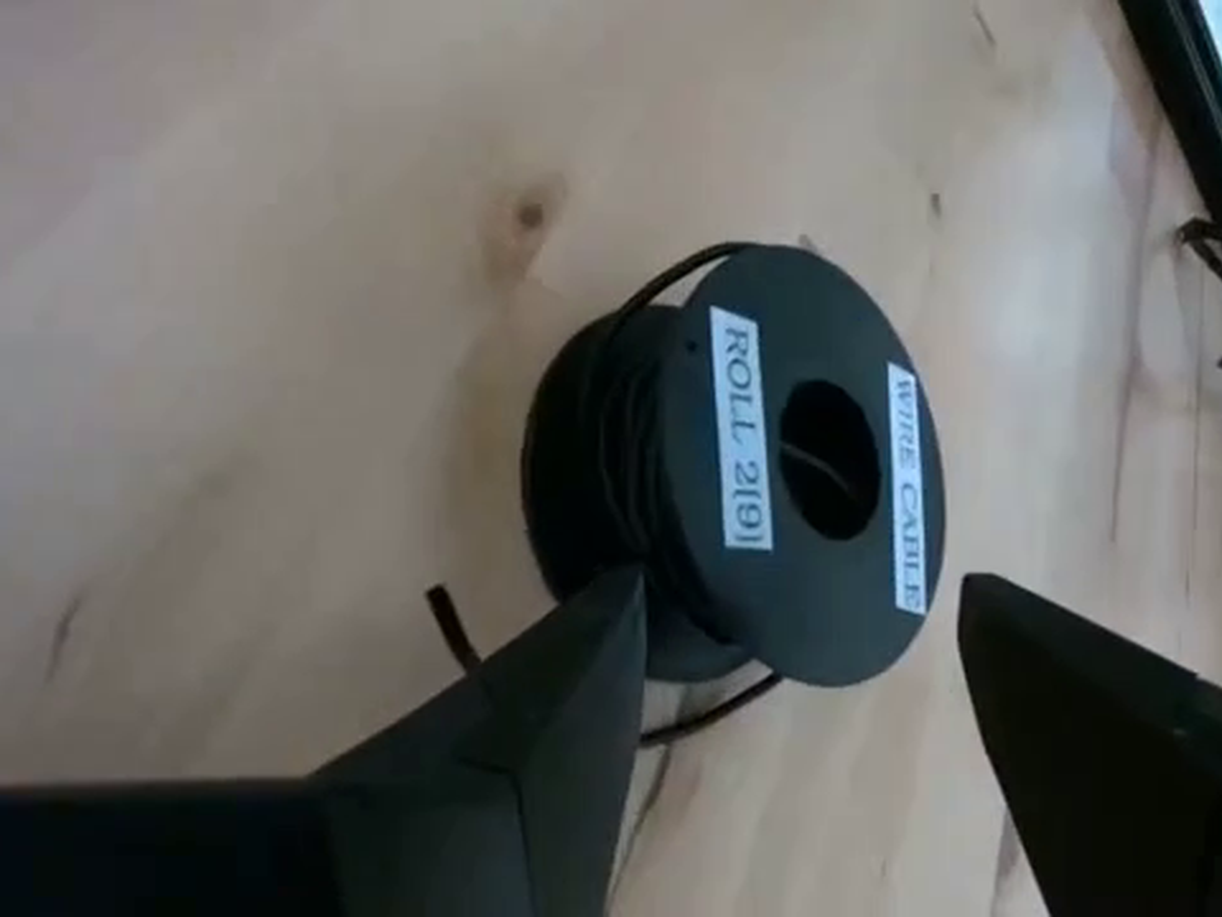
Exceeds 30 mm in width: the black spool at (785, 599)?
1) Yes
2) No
1
